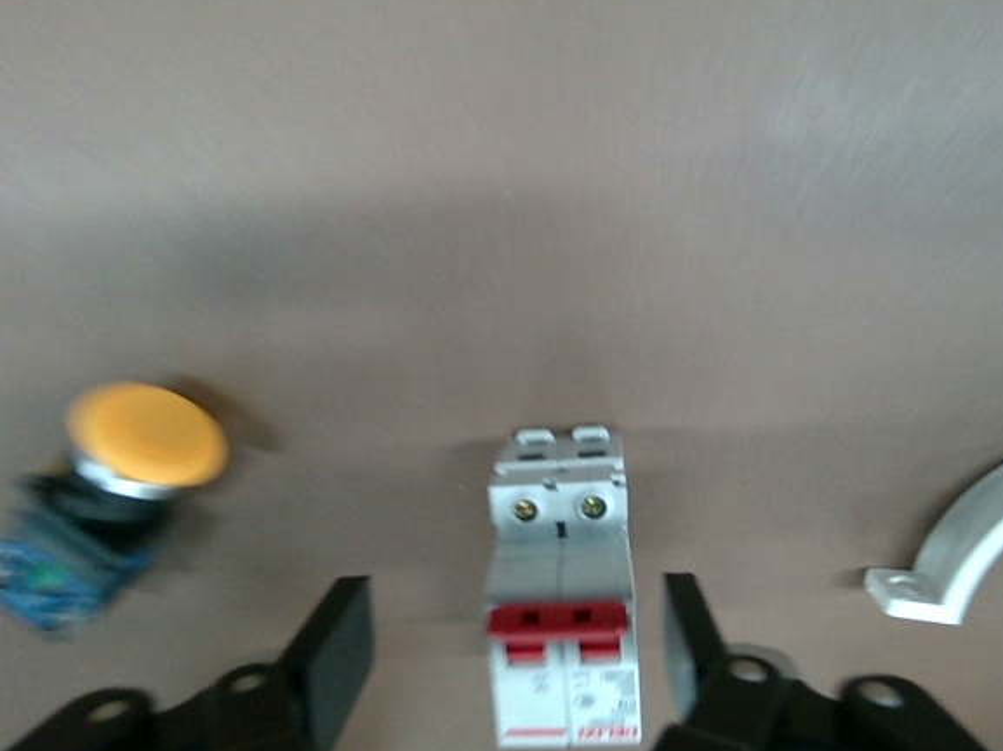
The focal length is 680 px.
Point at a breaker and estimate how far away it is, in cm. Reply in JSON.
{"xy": [562, 631], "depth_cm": 15.6}
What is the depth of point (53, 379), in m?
0.223
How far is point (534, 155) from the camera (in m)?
0.199
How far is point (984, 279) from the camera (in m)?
0.201
